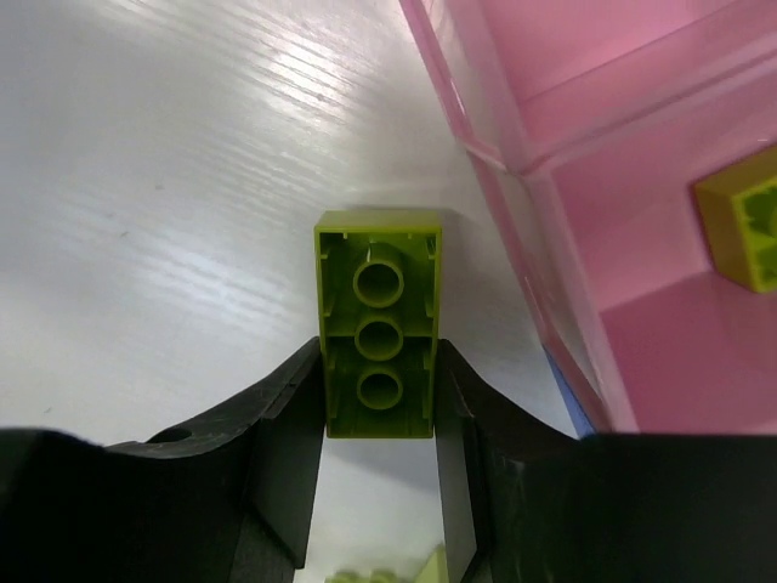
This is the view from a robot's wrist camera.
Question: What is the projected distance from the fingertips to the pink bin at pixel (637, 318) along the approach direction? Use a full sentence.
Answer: The pink bin at pixel (637, 318) lies ahead of the gripper tips, along the gripper axis, by 0.8 centimetres.

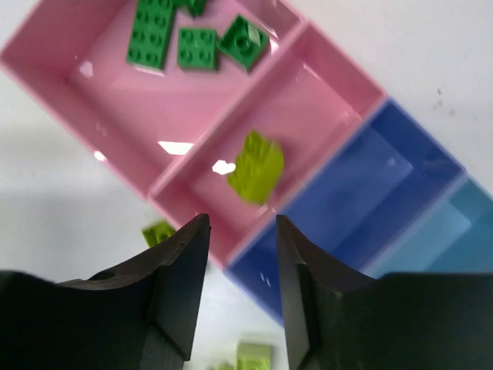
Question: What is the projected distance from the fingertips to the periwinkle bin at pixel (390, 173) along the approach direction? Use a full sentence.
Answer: The periwinkle bin at pixel (390, 173) lies ahead of the gripper tips, along the gripper axis, by 10.0 centimetres.

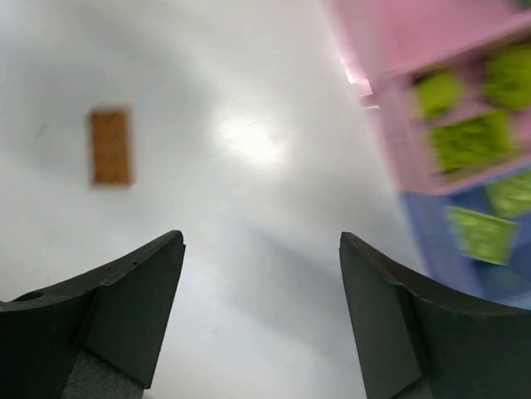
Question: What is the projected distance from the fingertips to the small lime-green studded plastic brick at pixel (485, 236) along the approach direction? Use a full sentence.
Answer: The small lime-green studded plastic brick at pixel (485, 236) lies ahead of the gripper tips, along the gripper axis, by 4.8 centimetres.

